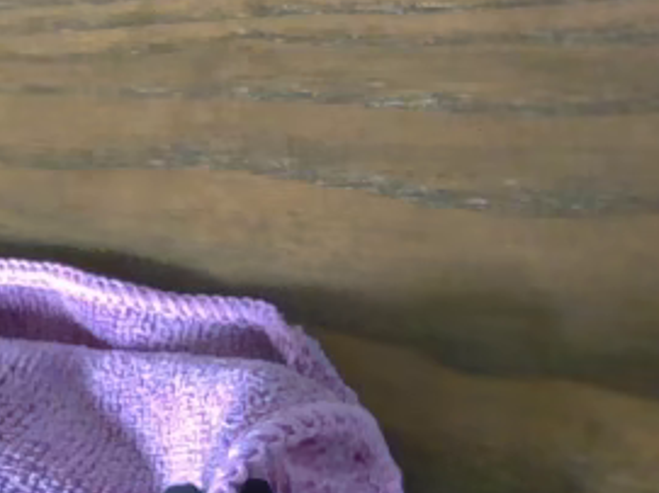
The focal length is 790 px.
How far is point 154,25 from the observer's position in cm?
16.3

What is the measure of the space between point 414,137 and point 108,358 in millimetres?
67

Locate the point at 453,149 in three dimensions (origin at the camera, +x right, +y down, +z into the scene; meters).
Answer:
(0.020, -0.016, 0.138)

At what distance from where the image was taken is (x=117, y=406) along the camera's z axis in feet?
0.446

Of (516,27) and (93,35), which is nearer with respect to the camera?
(516,27)

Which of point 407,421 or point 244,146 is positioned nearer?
point 407,421

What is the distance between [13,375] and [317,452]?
0.065 m

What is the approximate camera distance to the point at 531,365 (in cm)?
12.6

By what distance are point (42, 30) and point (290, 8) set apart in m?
0.061

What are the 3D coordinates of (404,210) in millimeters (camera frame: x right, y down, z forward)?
(12, -6, 138)

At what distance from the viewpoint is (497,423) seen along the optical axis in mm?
125

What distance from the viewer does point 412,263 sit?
135 mm

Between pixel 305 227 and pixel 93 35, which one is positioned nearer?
pixel 305 227

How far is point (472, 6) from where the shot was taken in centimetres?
14.3

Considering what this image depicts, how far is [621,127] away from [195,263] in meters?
0.075

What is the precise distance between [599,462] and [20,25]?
14.9 centimetres

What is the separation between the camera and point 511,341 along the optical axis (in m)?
0.127

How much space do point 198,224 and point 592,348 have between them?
0.232 ft

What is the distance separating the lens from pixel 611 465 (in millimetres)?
119

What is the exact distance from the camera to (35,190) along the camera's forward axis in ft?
0.534

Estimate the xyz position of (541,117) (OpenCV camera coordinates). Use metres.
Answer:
(0.033, -0.021, 0.135)
